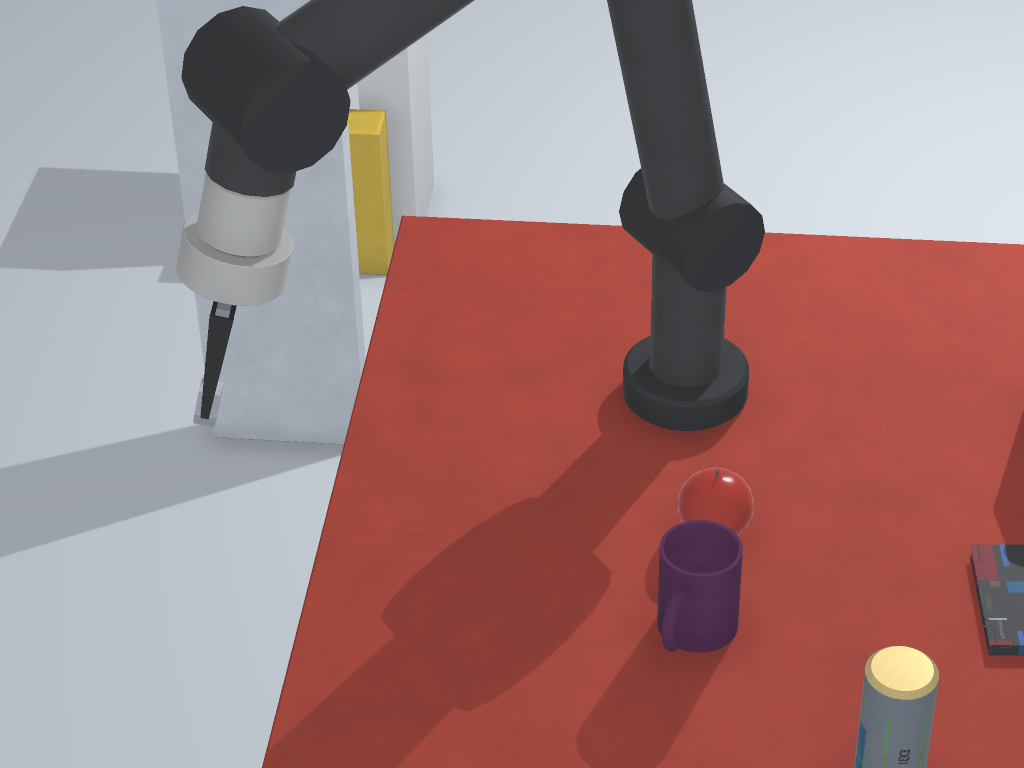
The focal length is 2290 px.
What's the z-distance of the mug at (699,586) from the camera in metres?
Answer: 1.81m
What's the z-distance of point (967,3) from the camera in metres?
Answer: 3.91m
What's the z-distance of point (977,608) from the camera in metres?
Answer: 1.89m
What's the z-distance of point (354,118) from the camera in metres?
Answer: 3.20m
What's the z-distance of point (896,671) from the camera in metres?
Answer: 1.66m
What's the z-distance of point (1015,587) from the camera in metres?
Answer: 1.90m
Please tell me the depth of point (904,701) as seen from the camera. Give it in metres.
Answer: 1.64m
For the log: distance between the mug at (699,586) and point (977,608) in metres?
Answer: 0.25m
